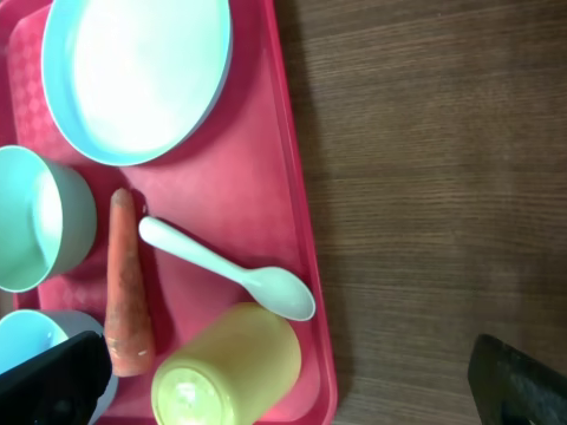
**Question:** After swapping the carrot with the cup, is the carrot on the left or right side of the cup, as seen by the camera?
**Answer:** Left

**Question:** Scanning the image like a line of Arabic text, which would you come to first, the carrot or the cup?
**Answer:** The carrot

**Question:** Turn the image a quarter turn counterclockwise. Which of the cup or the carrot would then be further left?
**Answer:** The cup

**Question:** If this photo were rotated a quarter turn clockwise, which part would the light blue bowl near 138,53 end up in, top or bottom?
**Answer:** Top

